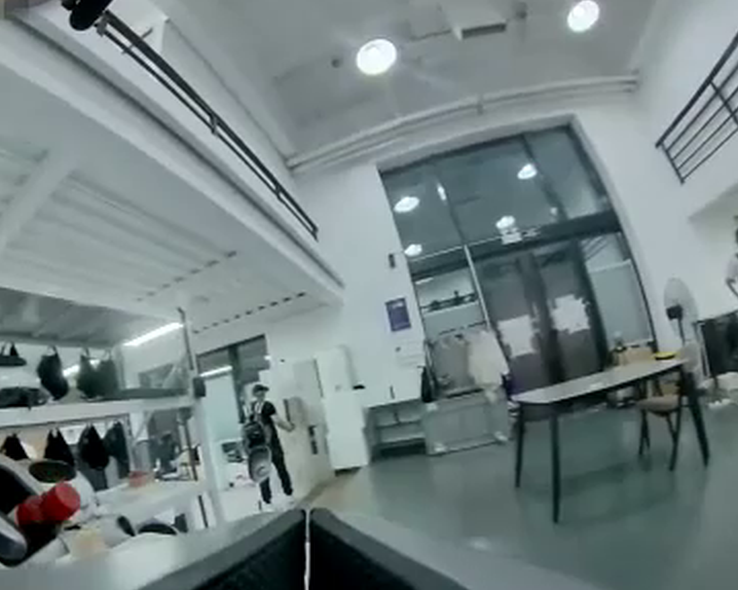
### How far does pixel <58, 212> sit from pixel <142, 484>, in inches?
77.7 in

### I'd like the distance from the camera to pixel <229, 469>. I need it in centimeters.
427.7 cm

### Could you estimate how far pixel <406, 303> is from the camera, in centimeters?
465.8 cm

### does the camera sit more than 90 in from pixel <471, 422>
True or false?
true

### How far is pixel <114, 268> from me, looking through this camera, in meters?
2.483 m

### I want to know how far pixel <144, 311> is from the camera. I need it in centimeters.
116.3 cm

